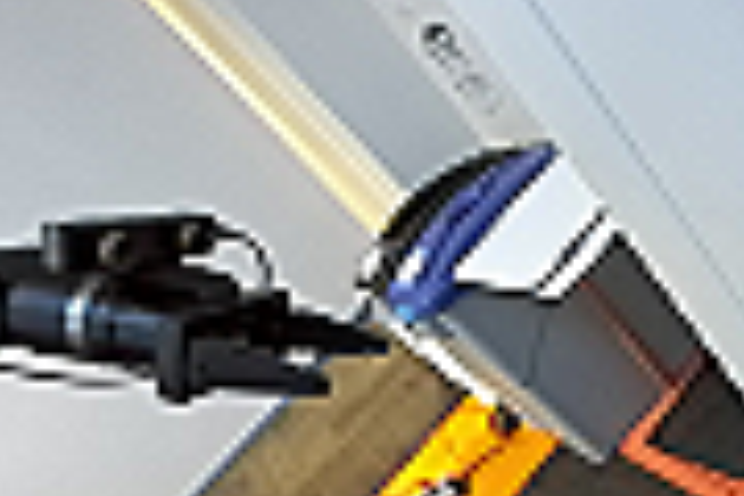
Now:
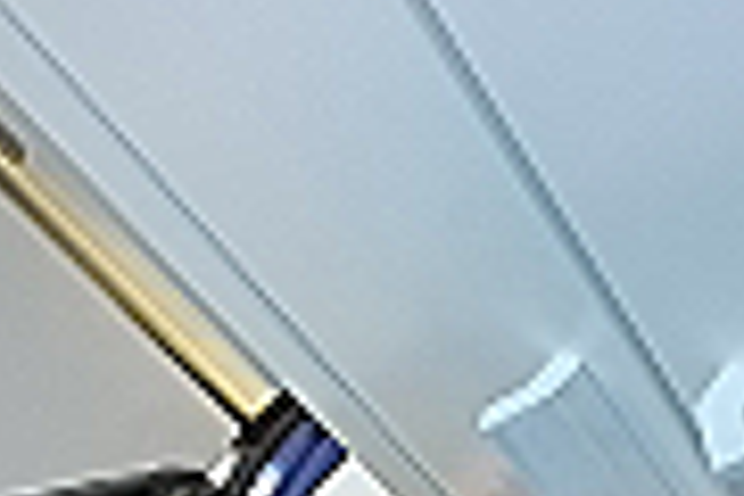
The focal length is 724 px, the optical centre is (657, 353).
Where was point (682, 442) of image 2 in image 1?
out of view
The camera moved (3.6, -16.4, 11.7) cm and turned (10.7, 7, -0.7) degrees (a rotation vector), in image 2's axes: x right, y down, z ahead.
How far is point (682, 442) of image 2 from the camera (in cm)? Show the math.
Match in image 1: out of view, so can't triangulate
Estimated depth ~ 21.2 cm
